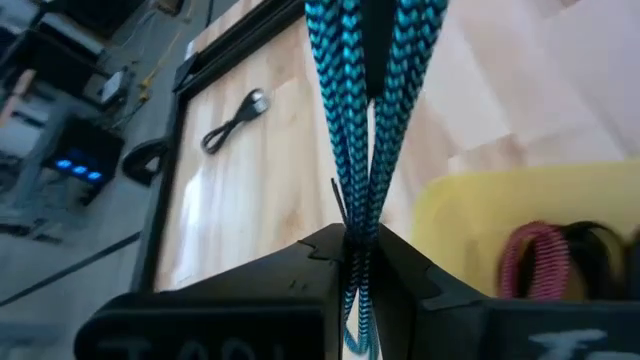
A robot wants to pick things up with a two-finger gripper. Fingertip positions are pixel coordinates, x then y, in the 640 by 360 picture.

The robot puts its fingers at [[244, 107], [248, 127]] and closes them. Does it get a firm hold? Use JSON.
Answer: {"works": true}

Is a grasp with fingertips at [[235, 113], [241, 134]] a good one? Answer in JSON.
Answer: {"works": true}

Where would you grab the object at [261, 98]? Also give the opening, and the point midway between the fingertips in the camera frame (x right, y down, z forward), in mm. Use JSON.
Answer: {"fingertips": [[231, 114], [235, 143]], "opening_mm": 57, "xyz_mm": [-117, -71, 419]}

